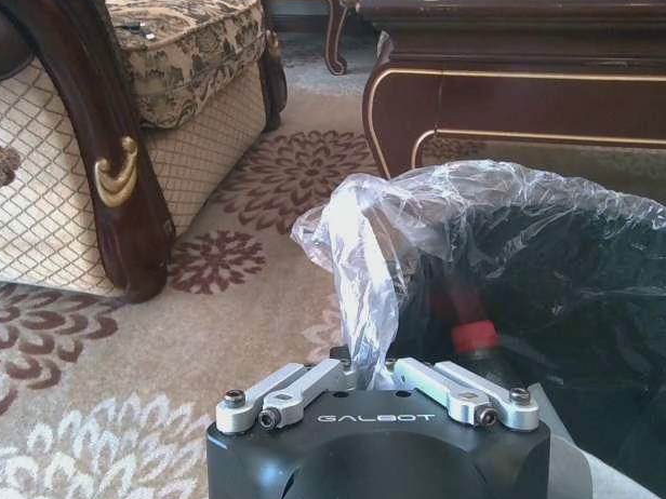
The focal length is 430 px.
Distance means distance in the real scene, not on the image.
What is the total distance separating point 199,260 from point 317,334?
35.1 centimetres

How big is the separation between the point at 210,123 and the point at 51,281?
0.491 m

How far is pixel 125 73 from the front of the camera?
724 millimetres

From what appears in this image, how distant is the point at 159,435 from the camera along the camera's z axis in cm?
64.2

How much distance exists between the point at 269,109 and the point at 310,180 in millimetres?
358

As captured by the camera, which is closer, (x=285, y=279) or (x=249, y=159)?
(x=285, y=279)

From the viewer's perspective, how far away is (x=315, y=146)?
138.0 cm

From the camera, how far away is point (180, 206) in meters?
0.943

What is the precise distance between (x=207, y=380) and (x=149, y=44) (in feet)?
1.917

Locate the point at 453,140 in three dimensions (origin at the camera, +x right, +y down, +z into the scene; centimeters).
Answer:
(19.9, -17.9, 70.3)

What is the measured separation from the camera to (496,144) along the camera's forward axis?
68.9cm

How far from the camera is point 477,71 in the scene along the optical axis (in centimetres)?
62.9

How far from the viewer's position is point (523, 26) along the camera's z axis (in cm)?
57.0

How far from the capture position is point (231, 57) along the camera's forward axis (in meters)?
0.959

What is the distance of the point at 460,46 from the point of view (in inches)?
24.17

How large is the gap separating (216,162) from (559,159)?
78.2 centimetres

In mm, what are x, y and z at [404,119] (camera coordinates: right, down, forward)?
(117, -213, 698)

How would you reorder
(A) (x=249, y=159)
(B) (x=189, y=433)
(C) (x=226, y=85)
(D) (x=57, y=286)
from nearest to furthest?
(B) (x=189, y=433)
(D) (x=57, y=286)
(C) (x=226, y=85)
(A) (x=249, y=159)

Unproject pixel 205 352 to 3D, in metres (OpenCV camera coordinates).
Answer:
(-0.226, 0.184, 0.760)

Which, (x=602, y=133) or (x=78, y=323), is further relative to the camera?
(x=78, y=323)

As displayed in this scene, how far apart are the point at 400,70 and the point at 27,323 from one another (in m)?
0.833

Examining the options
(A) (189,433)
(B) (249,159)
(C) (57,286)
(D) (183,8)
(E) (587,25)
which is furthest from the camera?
(B) (249,159)

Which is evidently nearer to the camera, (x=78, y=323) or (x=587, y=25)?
(x=587, y=25)
